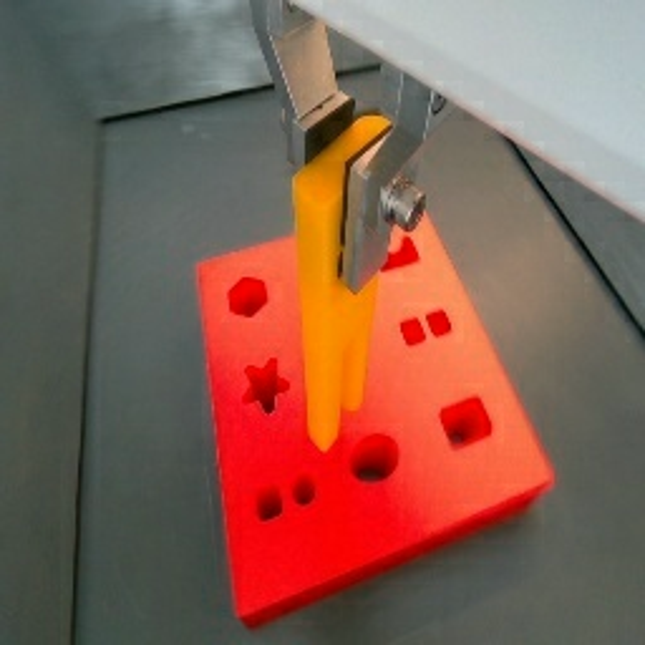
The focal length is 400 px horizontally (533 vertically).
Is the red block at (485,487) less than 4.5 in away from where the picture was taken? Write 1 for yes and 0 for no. 0
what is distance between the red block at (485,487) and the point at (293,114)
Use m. roughly 0.240 m
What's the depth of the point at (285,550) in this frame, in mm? roughly 258 mm
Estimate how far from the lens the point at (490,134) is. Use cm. roughly 53.7 cm
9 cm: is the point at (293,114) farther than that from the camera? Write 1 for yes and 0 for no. 1
